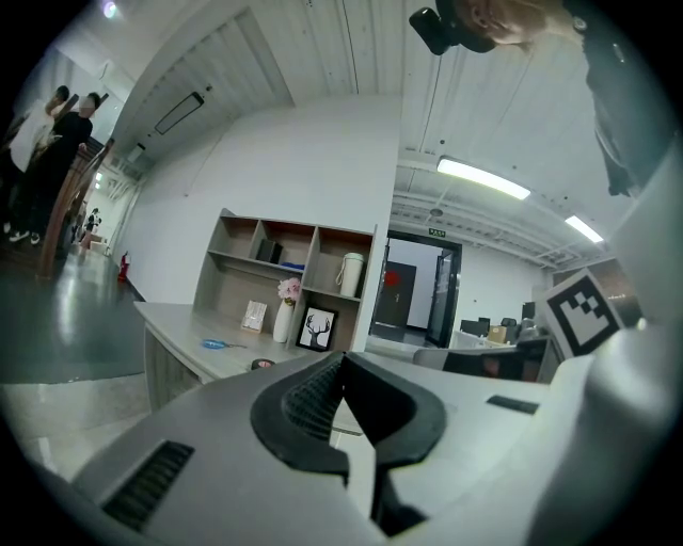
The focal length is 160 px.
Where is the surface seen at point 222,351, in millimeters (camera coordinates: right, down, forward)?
(-382, 257, 428)

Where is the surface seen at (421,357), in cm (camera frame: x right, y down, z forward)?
(8.3, 8.7, 14.3)

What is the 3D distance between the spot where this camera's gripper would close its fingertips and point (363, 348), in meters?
0.667

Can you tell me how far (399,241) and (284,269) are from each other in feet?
11.975

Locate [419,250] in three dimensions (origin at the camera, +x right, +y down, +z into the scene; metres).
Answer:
(1.987, -0.571, 3.719)

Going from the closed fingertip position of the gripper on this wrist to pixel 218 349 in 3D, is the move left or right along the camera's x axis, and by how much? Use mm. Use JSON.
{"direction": "left", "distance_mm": 406}

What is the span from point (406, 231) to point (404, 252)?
0.529 metres

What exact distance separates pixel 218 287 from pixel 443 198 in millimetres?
3113

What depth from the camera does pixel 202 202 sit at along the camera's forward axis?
3.660ft

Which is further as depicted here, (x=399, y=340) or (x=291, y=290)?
(x=399, y=340)

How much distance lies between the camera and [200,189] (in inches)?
45.89

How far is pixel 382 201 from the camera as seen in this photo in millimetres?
822

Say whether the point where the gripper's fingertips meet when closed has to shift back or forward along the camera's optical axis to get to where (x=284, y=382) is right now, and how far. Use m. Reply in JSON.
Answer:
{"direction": "back", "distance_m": 0.050}

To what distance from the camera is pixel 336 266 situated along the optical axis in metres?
0.781

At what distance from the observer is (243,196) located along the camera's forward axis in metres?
1.009

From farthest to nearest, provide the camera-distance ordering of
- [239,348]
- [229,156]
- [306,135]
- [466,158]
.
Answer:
1. [466,158]
2. [229,156]
3. [306,135]
4. [239,348]

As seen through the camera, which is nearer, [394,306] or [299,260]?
[299,260]

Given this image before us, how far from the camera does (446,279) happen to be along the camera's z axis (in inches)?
132.99

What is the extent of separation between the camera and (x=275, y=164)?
1016 mm

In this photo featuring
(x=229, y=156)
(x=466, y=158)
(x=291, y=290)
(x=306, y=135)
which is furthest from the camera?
(x=466, y=158)

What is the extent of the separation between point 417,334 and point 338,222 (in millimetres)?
3586

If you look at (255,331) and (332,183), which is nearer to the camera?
(255,331)

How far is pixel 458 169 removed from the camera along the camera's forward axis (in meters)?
1.242

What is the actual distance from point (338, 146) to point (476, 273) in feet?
12.737

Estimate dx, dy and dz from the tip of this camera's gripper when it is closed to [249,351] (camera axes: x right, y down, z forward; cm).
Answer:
(-33.0, 22.6, 38.7)

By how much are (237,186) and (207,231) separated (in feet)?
1.405

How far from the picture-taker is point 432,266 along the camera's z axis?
3.612 m
